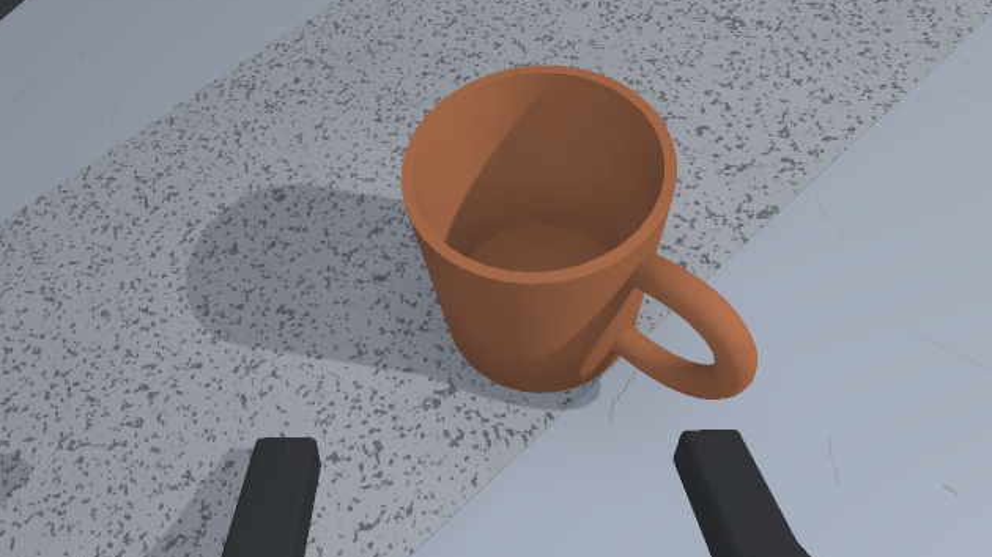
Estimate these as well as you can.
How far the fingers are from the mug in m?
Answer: 0.139 m
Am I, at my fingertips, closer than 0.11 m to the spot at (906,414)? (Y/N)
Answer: N
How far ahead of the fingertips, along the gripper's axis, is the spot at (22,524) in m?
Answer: 0.063 m
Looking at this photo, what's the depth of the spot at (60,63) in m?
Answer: 0.335 m
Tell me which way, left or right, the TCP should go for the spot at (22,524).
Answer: Left
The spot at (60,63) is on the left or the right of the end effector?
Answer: Left
